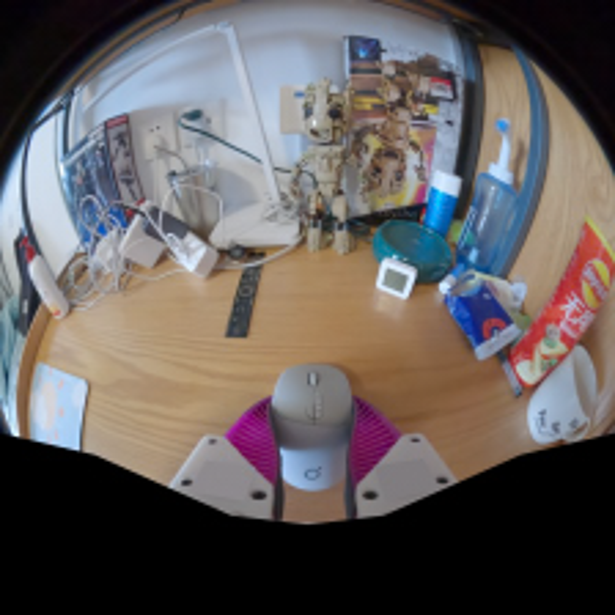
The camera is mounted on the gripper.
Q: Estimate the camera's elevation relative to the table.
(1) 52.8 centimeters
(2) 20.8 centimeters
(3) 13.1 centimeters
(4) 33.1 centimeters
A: 2
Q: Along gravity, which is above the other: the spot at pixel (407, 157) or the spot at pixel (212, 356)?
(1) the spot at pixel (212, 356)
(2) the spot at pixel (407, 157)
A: 2
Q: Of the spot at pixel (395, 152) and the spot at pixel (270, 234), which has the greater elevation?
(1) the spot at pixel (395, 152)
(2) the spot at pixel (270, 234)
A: 1
